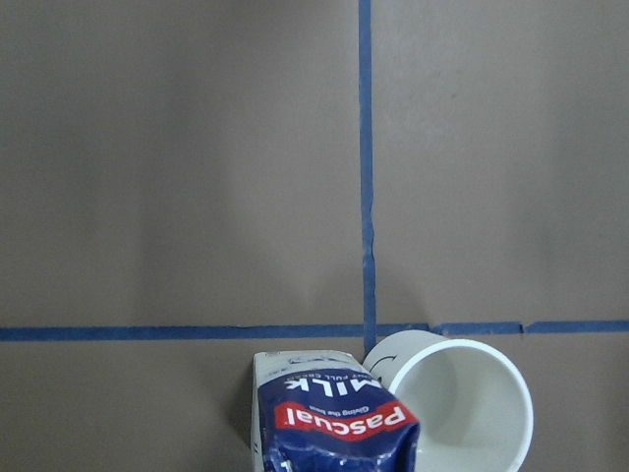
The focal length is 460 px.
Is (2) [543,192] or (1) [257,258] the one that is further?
(2) [543,192]

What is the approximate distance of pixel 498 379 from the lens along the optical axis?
287 mm

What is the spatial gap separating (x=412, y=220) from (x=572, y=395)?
0.637ft

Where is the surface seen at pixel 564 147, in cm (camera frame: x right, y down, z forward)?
(21.2, -7.8, 38.7)

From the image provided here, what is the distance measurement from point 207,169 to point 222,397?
6.69 inches

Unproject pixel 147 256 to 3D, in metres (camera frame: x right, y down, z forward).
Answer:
(-0.123, 0.013, 0.336)

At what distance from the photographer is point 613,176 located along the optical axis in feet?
1.284

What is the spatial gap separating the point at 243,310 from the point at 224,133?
0.135 m

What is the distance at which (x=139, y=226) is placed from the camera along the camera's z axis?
33.7 centimetres

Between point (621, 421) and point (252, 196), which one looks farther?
point (621, 421)

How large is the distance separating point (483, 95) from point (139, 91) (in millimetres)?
275

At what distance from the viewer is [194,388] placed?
1.093 ft

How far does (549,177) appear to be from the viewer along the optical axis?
38.3 centimetres

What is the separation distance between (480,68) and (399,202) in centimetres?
13.4

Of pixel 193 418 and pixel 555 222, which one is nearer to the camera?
pixel 193 418

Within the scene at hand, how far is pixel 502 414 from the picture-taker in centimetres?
29.1

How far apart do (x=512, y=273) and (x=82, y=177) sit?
0.342 metres

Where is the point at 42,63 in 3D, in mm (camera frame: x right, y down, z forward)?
(-201, -129, 336)

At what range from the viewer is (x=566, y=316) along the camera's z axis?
1.233 ft

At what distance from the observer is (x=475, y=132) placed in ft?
1.239

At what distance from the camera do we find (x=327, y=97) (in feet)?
1.192
